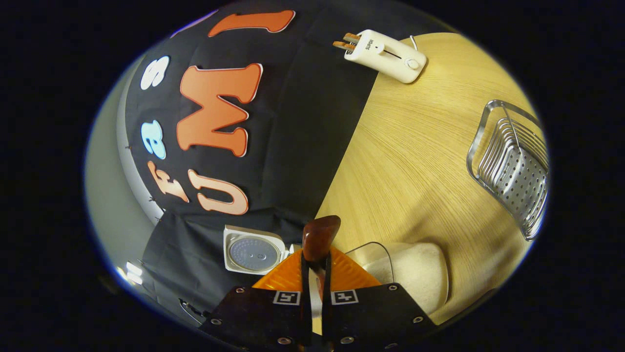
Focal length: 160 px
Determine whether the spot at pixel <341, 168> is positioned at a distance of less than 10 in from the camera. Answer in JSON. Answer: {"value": false}
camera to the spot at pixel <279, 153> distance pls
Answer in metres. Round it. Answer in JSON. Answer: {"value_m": 0.55}
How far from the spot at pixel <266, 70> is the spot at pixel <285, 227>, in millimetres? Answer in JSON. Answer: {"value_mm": 862}
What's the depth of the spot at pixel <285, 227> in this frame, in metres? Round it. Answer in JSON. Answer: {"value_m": 0.87}
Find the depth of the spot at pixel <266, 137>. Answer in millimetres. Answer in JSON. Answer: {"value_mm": 498}
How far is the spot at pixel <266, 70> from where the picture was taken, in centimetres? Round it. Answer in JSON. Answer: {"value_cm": 34}
